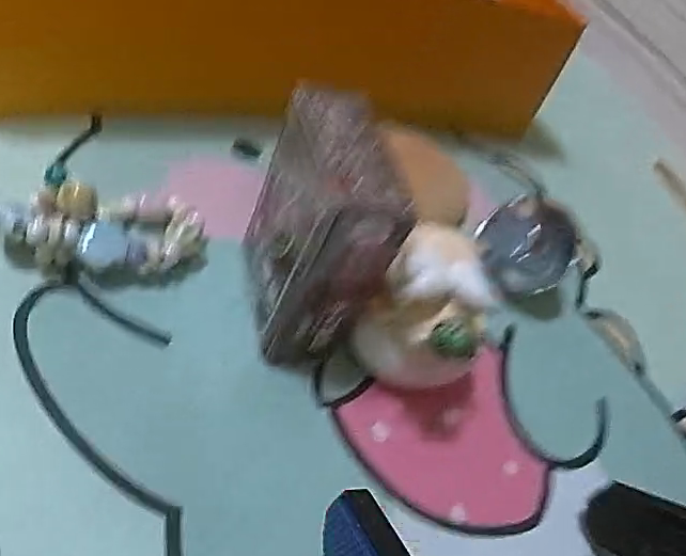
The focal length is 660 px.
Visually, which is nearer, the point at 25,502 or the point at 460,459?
the point at 25,502

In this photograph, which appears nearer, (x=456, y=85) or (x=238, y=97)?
(x=238, y=97)

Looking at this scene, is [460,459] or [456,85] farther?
[456,85]

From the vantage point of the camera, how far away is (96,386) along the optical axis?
5.56 inches

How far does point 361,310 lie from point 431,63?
0.126 metres

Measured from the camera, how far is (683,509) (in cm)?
14.5

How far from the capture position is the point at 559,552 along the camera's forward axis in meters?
0.160

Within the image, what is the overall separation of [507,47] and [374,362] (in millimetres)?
152

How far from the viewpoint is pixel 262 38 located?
20.4 cm

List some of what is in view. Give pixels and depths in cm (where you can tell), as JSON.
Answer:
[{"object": "clear packet", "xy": [324, 215]}, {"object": "beaded bracelet", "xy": [103, 243]}, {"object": "orange box", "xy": [231, 34], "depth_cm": 19.8}]

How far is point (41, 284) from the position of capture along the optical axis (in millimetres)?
154

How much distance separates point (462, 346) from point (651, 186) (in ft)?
0.804

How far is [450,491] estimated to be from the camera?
159mm

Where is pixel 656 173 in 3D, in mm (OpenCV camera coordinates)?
(185, -61, 347)

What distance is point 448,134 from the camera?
27.4cm

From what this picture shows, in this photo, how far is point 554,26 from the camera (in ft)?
0.806

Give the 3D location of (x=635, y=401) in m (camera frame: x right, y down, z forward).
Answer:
(0.104, 0.039, 0.210)

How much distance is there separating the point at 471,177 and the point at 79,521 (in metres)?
0.196
